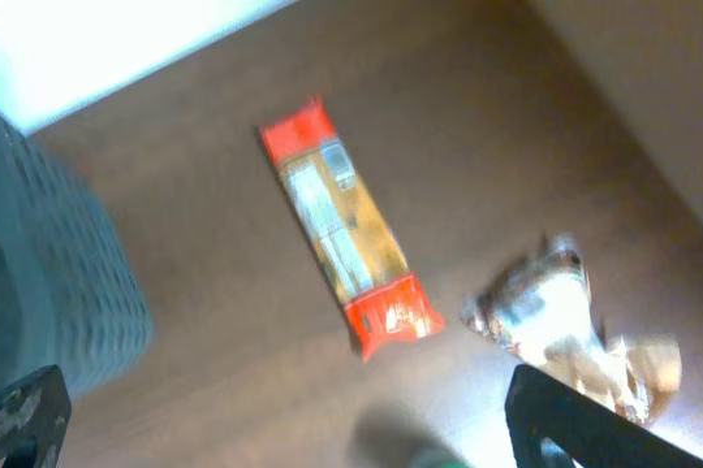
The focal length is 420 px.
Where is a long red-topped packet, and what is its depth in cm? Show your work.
Position in the image: (389, 312)
Opposite edges: (297, 113), (403, 339)
Apparent size = sqrt((403 - 297)^2 + (339 - 113)^2) = 250 px
Physical size ≈ 29.2 cm
Distance from the camera = focal length * physical size / apparent size = 420 * 29.2 / 250 = 49.1 cm
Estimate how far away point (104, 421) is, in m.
0.483
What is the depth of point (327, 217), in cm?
48.3
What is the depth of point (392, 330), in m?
0.453
